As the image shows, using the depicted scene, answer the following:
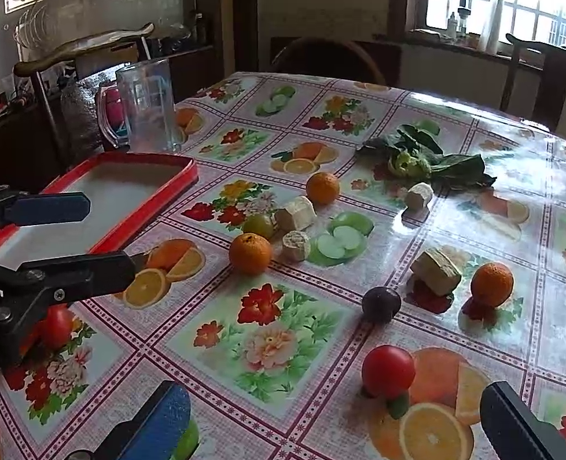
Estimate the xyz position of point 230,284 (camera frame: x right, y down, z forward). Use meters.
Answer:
(-0.042, 0.043, 0.281)

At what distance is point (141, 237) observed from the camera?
1.140ft

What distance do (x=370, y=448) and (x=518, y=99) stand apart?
1511 millimetres

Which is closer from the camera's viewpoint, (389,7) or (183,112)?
(183,112)

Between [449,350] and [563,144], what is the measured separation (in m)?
0.437

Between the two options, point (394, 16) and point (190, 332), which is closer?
point (190, 332)

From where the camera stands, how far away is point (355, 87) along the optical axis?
562mm

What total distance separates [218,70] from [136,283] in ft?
5.507

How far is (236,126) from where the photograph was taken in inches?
21.91

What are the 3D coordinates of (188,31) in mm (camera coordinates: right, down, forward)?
(-471, -944, 1460)

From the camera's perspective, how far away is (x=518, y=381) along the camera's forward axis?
0.183 meters

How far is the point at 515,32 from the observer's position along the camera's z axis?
4.014ft

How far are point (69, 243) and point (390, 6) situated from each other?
66.98 inches

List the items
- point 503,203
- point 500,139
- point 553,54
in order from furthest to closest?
1. point 553,54
2. point 500,139
3. point 503,203

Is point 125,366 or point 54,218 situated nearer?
point 54,218

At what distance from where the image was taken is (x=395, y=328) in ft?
0.764

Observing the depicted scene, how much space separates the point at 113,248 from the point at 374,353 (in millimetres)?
253

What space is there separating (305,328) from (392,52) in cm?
167.2

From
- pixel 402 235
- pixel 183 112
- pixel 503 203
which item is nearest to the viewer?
pixel 402 235

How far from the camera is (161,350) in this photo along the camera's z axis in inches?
9.06

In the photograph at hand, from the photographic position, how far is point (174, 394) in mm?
97

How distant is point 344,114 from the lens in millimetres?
520

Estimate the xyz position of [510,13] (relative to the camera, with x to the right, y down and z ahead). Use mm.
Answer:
(996, -1090, 1202)
